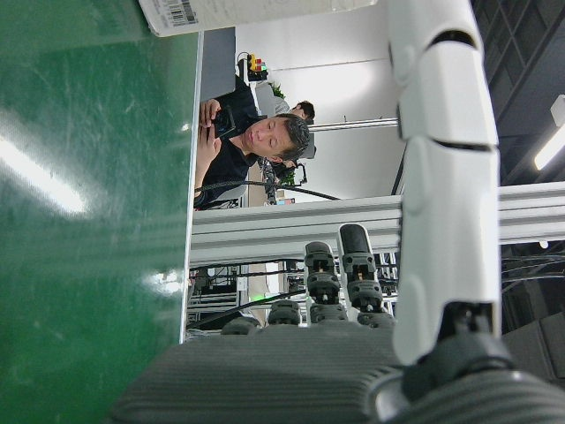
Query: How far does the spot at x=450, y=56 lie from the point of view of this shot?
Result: ~3 inches
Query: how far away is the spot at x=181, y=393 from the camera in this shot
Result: ~3 inches
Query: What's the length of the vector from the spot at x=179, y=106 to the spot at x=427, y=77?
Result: ~11 inches
